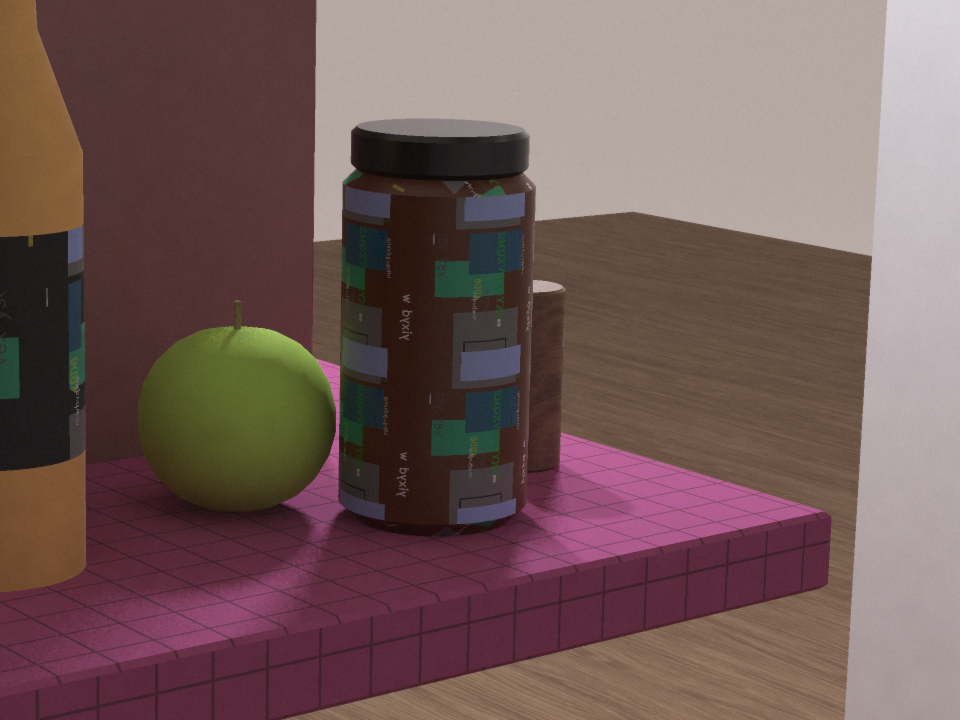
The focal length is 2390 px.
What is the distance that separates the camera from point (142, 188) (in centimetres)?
92.5

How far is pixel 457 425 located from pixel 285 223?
181 millimetres

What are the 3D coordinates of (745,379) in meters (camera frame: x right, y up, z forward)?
(0.551, -0.040, 4.957)

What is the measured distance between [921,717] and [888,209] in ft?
1.64

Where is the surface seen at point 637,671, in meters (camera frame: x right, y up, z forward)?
(0.207, -0.409, 3.135)

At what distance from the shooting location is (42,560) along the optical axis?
770mm

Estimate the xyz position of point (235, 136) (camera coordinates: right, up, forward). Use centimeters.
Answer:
(-9.7, 8.9, 95.0)

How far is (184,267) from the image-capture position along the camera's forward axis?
0.94 m

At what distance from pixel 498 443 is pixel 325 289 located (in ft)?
16.58

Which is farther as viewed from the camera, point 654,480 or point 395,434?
point 654,480

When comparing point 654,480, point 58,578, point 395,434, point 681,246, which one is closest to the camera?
point 58,578

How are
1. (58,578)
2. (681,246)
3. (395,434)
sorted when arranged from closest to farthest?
(58,578) → (395,434) → (681,246)

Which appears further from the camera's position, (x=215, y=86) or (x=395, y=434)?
(x=215, y=86)

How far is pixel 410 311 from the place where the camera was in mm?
820

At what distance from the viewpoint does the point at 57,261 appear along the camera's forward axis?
756mm

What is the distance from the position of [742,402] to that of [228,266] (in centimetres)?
383.5

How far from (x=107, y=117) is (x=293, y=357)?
0.433 ft

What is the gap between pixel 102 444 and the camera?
0.93m

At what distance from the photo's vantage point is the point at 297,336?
98.9 cm

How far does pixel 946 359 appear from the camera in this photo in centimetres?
226.9

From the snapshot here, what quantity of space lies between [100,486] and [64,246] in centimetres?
16.2

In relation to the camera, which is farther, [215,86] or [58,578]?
[215,86]

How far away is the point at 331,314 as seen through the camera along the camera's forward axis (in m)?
5.55
